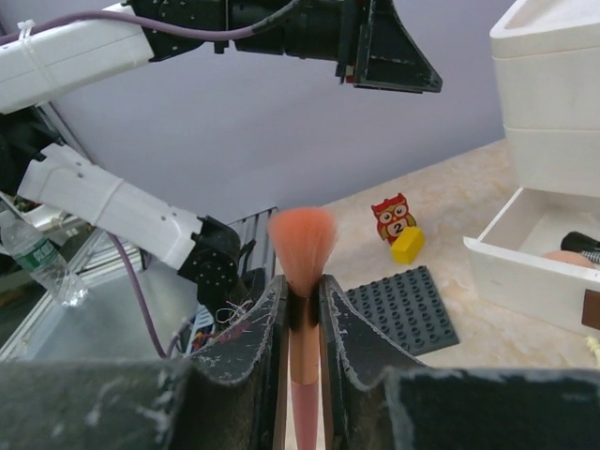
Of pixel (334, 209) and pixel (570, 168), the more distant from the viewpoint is pixel (334, 209).
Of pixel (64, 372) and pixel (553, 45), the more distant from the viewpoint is pixel (553, 45).
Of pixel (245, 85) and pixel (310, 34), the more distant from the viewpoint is pixel (245, 85).
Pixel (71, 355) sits 704 millimetres from the camera.
